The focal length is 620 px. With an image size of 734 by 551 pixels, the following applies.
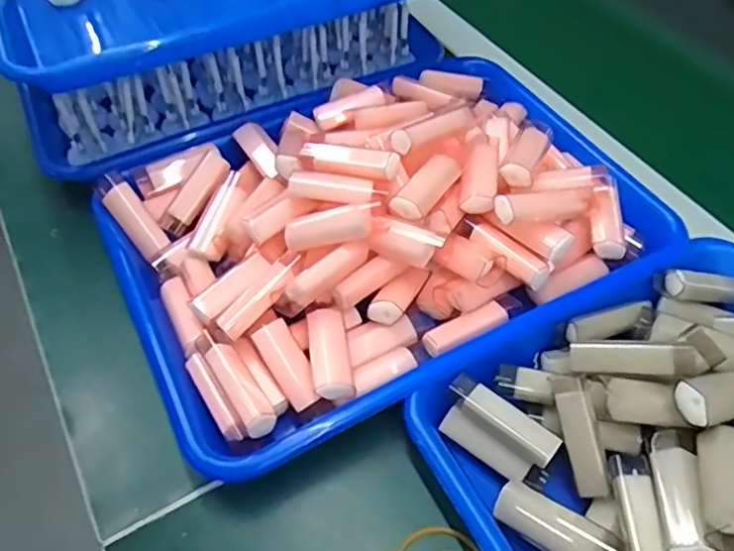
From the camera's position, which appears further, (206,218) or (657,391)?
(206,218)

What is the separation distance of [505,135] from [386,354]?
0.175 m

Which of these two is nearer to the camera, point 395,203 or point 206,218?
point 395,203

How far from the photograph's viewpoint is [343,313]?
1.181 feet

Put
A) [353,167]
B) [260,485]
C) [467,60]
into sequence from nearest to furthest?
[260,485] → [353,167] → [467,60]

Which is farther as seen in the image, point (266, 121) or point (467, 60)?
point (467, 60)

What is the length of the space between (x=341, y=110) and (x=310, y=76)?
3.42 inches

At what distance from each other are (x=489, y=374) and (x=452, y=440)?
0.141 feet

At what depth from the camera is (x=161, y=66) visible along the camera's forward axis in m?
0.439

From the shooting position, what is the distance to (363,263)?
1.185 feet

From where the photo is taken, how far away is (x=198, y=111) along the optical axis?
487 mm

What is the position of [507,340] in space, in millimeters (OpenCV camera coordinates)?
(80, 37, 351)

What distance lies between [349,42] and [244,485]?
1.176ft

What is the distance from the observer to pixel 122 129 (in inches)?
18.24

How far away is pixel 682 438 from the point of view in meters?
0.305

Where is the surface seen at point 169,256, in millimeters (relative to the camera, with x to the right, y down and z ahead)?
(-127, -12, 399)

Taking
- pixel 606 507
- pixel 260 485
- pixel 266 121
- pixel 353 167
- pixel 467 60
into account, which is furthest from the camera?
pixel 467 60

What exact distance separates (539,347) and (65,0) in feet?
1.380

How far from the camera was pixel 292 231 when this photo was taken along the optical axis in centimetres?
36.3

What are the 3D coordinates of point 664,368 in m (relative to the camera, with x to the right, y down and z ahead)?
(0.154, 0.048, 0.319)

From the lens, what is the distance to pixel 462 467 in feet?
1.055

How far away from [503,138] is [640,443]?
0.211 m

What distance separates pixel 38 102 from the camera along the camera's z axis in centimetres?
45.7
